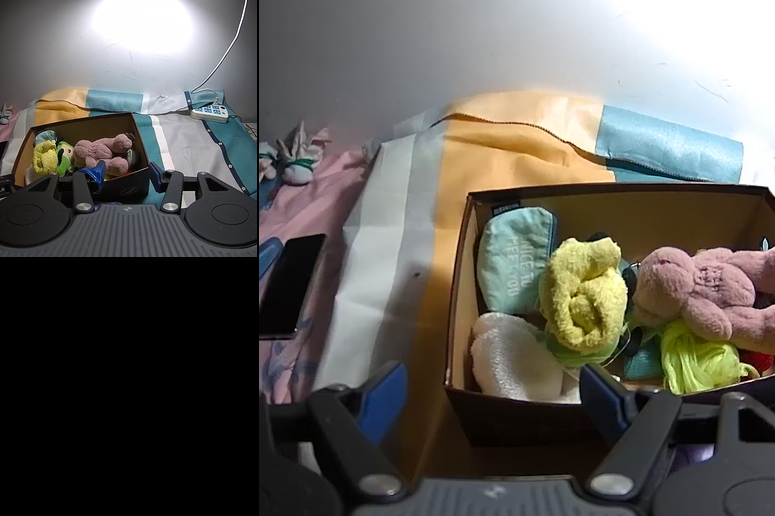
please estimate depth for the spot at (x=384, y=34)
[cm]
52.4 centimetres.

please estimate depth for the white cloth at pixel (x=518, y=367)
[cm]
27.1 centimetres.

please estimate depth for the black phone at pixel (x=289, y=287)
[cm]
45.4 centimetres.

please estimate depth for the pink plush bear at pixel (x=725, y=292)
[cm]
29.1 centimetres.

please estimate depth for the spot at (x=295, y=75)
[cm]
57.5 centimetres.

